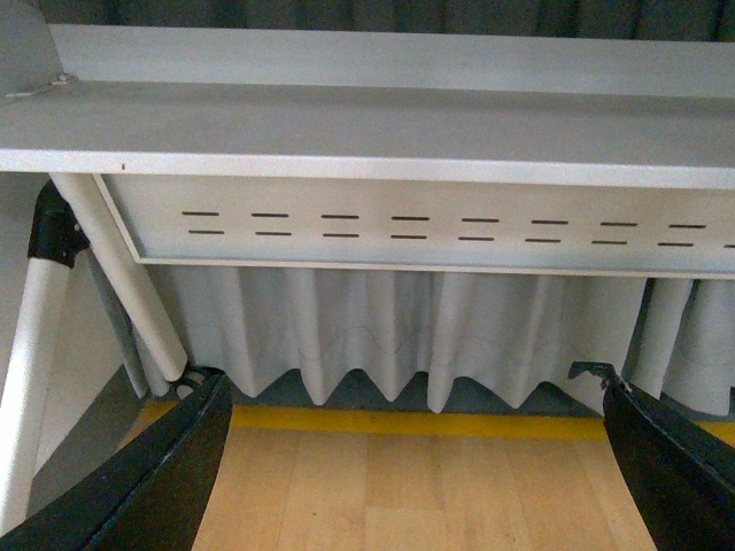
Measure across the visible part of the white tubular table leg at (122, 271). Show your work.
Actual span ≈ 3.8 cm
Endpoints: (109, 279), (136, 264)
Apparent span = √((136 - 109)² + (279 - 264)²) = 31 px
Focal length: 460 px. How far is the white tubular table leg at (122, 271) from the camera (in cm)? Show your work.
Distance = focal length × actual span / apparent span = 460 × 3.8 / 31 = 56.4 cm
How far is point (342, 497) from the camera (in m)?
0.697
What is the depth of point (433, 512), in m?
0.681
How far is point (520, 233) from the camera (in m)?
0.580
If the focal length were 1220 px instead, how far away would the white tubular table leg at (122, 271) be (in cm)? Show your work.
Distance = focal length × actual span / apparent span = 1220 × 3.8 / 31 = 149.5 cm
